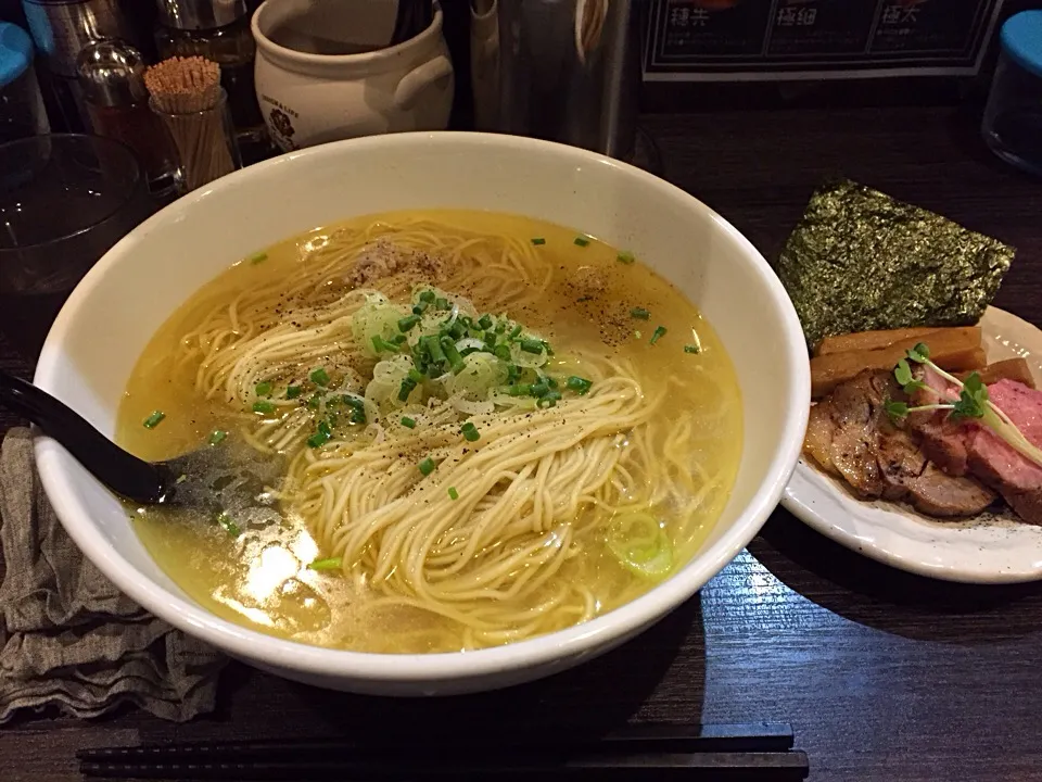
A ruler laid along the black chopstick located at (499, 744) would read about 0.21 meters.
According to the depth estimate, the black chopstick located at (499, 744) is 0.36 meters from the camera.
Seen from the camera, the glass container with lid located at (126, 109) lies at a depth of 0.52 meters.
